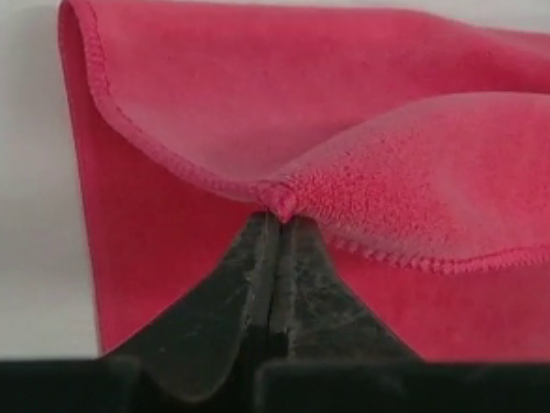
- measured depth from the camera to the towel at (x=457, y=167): 20.7 cm
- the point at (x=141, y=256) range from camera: 28.8 cm
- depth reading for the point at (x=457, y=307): 35.4 cm
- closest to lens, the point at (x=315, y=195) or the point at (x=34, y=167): The point at (x=315, y=195)
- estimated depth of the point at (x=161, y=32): 28.7 cm
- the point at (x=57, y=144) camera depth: 28.2 cm
